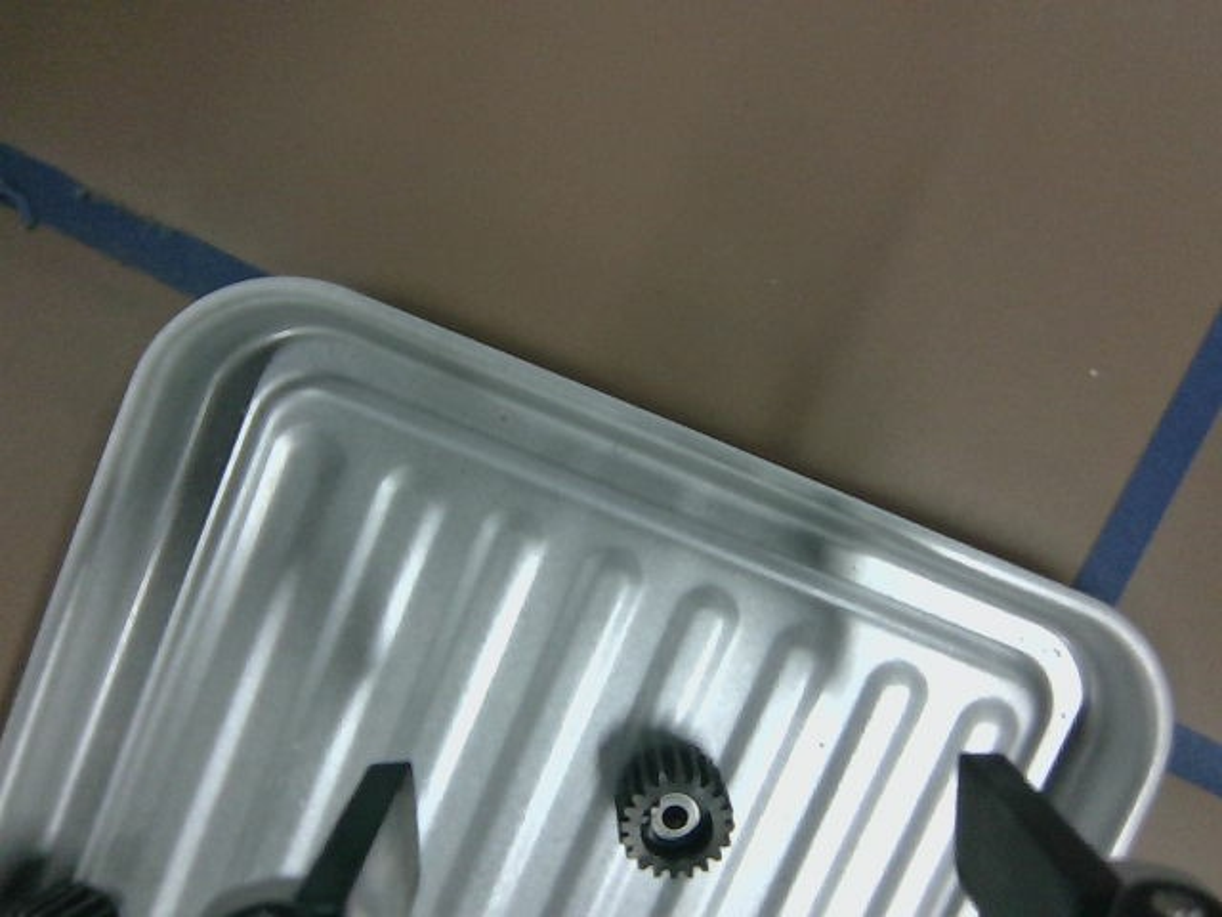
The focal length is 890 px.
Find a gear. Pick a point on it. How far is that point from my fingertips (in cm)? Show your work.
Where the fingertips would meet: pixel (680, 778), depth: about 16.0 cm
Gear: pixel (673, 801), depth: about 16.5 cm
Forward = object depth - fingertip depth = 16.5 - 16.0 = 0.5 cm
Right of the fingertips: about -0.1 cm
Down from the fingertips: about 0.6 cm
Straight-line distance = sqrt(forward^2 + right^2 + down^2) = sqrt(0.5^2 + (-0.1)^2 + 0.6^2) = 0.8 cm
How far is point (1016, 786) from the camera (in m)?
0.131
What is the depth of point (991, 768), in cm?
13.7
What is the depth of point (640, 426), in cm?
16.3
